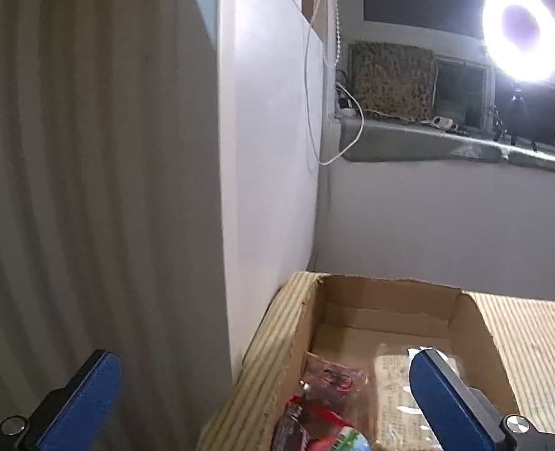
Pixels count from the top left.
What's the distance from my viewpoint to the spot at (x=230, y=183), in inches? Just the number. 9.0
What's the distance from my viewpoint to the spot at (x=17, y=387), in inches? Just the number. 7.2
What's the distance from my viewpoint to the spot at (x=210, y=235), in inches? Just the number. 8.8
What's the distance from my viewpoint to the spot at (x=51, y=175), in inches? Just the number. 8.6
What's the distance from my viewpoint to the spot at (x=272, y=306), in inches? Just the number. 15.8
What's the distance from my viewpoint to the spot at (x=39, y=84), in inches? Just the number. 7.5
